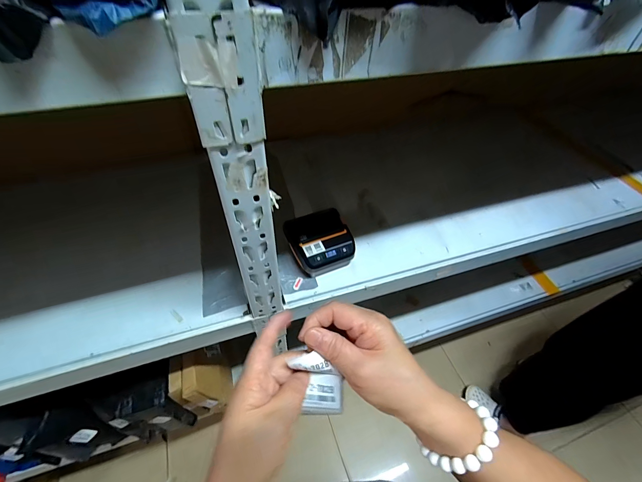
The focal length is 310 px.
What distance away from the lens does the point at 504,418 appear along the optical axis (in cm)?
120.4

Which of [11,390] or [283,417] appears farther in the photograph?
[11,390]

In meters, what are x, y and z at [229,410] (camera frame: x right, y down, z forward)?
(-0.072, 0.133, 0.243)

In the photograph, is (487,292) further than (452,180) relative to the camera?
Yes

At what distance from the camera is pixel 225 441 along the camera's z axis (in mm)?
234

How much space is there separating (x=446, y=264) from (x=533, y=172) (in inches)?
15.78

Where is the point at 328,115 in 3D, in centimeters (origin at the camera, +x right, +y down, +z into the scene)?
(2.2, -35.5, 87.7)

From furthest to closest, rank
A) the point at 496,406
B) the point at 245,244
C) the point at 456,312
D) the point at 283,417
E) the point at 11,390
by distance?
the point at 496,406
the point at 456,312
the point at 11,390
the point at 245,244
the point at 283,417

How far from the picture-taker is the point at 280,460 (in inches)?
9.32

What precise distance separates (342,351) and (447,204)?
59.4 centimetres

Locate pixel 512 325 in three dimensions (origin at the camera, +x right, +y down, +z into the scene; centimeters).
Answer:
(87.4, 38.6, 140.9)

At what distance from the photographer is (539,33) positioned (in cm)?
28.5

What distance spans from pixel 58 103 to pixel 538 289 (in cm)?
133.3

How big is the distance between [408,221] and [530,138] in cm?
46.3

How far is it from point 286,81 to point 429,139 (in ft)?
2.447

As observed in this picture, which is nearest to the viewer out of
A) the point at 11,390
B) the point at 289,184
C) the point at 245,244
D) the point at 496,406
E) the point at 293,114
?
the point at 245,244

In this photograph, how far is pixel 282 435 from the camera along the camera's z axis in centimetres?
24.1

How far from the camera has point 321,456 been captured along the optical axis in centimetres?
114.4

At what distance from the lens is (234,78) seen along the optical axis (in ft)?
0.744

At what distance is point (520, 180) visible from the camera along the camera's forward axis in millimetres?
771

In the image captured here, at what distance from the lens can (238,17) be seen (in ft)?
0.664

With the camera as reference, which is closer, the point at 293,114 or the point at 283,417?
the point at 283,417

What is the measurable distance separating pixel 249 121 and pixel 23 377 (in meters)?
0.507
